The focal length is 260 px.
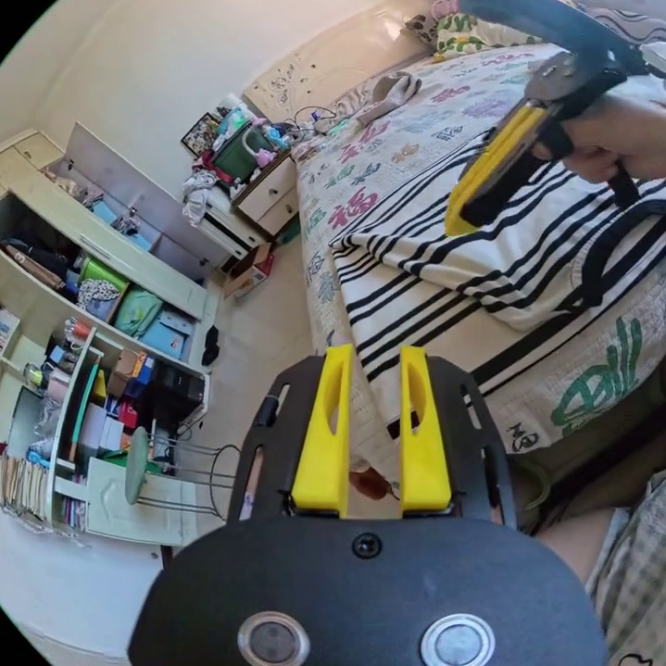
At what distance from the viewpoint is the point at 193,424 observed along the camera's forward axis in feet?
5.451

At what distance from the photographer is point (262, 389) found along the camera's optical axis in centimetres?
128.8

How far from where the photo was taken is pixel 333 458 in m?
0.071

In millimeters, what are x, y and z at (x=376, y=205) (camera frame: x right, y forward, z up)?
(72, 432, 231)

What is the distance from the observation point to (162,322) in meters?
1.915

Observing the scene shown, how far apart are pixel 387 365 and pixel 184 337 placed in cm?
222.5

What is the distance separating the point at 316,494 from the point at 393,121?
937 mm

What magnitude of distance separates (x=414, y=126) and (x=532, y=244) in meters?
0.564

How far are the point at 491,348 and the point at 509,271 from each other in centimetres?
7.8

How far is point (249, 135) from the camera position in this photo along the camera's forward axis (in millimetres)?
1532

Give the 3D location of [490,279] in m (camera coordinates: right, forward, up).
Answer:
(0.136, 0.197, 0.049)

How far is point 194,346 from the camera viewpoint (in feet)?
6.470

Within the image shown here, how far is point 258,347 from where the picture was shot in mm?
1489

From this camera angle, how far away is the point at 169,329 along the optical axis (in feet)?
6.382

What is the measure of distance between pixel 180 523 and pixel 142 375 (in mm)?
920

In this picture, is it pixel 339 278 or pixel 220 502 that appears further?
pixel 220 502

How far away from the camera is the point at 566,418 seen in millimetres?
175

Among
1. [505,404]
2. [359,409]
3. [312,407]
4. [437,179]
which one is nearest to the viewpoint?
[312,407]

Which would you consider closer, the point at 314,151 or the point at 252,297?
the point at 314,151

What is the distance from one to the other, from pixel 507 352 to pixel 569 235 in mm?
135

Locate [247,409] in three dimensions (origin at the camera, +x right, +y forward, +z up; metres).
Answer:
(-0.453, 1.300, -0.393)

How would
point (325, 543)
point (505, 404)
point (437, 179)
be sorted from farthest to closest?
point (437, 179) > point (505, 404) > point (325, 543)
